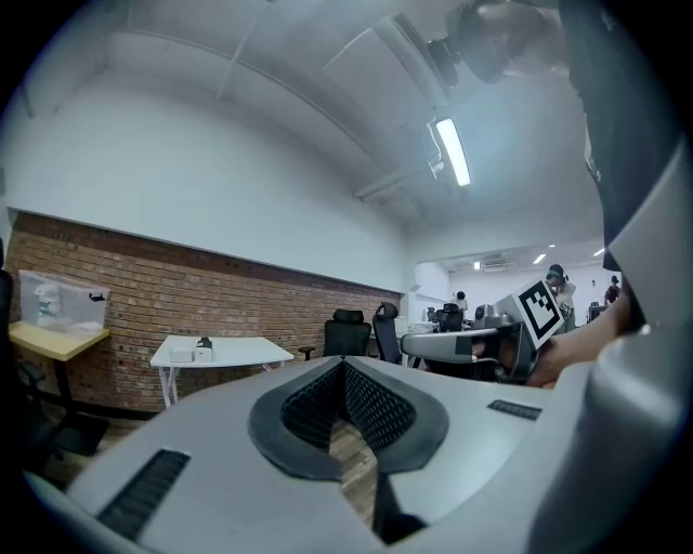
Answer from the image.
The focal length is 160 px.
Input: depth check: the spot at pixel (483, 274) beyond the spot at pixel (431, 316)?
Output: yep
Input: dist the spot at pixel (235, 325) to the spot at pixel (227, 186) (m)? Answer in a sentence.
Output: A string stretched from the spot at pixel (235, 325) to the spot at pixel (227, 186) would measure 1.20 meters.
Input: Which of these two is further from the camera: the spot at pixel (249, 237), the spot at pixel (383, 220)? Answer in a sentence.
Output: As for the spot at pixel (249, 237) and the spot at pixel (383, 220), the farther away is the spot at pixel (383, 220).
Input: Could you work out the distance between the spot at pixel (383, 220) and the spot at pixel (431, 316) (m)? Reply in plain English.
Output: Straight-line distance, the spot at pixel (383, 220) to the spot at pixel (431, 316): 3.15 meters.
